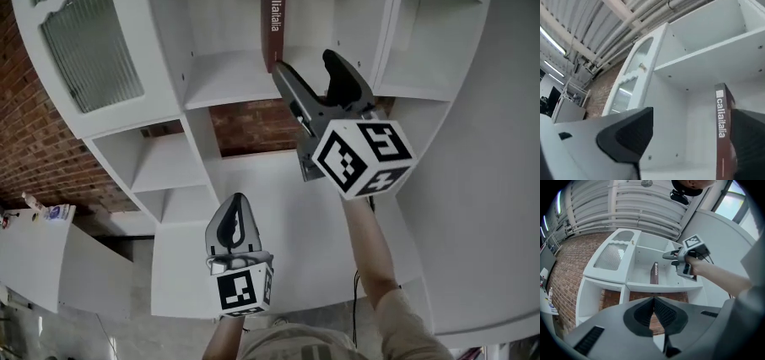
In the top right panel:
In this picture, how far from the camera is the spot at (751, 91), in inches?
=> About 10.7 in from the camera.
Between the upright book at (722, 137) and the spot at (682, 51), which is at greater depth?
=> The spot at (682, 51) is the farther one.
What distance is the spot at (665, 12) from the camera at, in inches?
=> About 37.9 in from the camera.
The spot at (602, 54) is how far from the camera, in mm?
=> Around 2248 mm.
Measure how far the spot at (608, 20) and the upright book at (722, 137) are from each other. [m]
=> Just about 2.402 m.
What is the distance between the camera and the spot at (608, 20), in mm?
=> Looks like 1802 mm.
